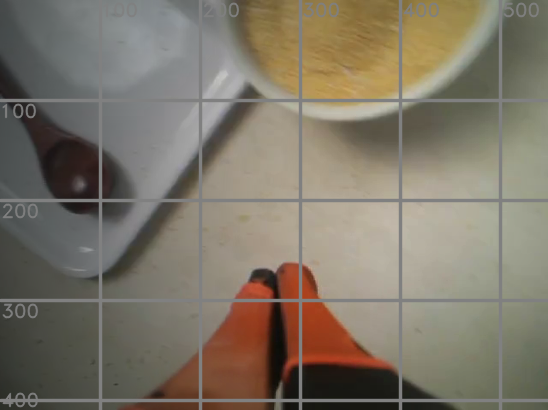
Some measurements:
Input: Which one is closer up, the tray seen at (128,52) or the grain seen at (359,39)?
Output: grain
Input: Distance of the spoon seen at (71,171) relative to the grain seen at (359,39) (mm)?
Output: 185
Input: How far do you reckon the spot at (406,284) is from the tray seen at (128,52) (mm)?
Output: 223
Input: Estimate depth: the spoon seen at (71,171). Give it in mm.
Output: 261
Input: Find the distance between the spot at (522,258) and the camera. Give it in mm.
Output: 246
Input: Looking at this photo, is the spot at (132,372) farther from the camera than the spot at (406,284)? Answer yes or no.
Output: yes
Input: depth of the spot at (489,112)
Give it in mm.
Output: 238
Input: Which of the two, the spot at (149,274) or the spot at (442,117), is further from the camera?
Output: spot at (149,274)
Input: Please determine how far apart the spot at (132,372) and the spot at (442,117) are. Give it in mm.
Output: 264
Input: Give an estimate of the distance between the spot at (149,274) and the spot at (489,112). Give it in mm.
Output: 232
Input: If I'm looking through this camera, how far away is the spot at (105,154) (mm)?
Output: 277
